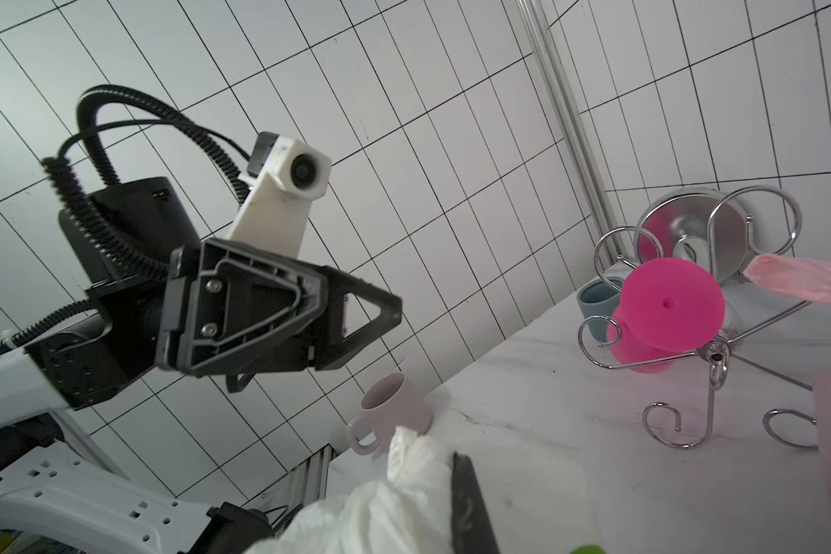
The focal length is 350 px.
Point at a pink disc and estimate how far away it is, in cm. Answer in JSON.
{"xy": [671, 306], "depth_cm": 30.2}
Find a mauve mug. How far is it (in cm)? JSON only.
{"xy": [392, 404], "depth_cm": 56.4}
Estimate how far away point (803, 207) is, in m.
0.45
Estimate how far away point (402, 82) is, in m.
0.64
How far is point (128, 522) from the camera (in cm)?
34.8
